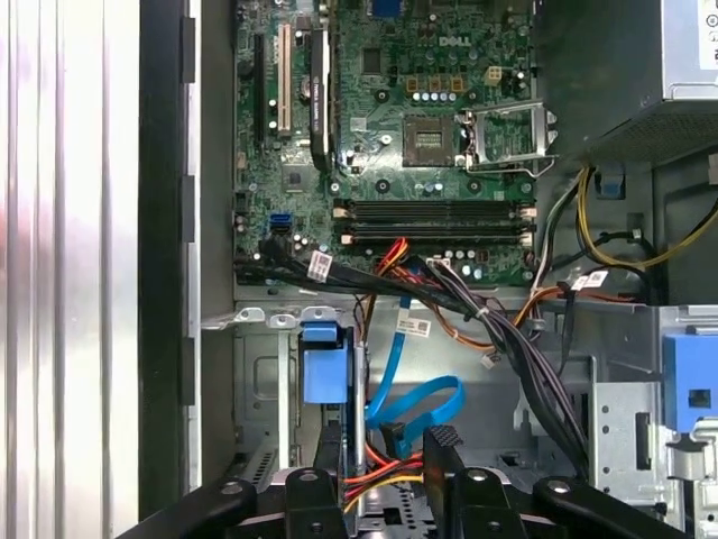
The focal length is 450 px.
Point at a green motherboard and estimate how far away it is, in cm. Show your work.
Position in the image: (405, 64)
Endpoints: (237, 143), (476, 143)
Apparent size = 476 - 237 = 239 px
True size ≈ 19.4 cm
Depth = focal length × true size / apparent size = 450 × 19.4 / 239 = 36.5 cm
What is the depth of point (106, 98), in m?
0.38
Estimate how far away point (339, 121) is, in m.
0.36
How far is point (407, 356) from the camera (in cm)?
37.8
